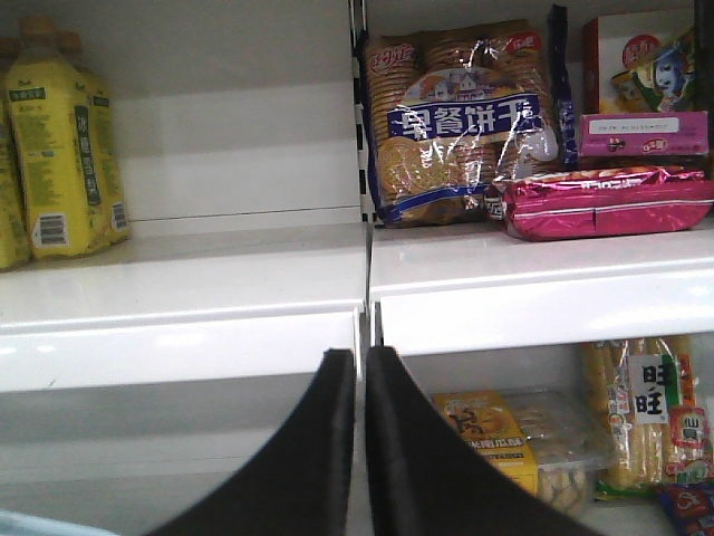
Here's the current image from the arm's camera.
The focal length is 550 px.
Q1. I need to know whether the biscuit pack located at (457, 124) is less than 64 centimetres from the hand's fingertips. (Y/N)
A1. Y

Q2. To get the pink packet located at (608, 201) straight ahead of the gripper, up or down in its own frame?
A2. down

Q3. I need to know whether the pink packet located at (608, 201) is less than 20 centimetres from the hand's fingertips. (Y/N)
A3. N

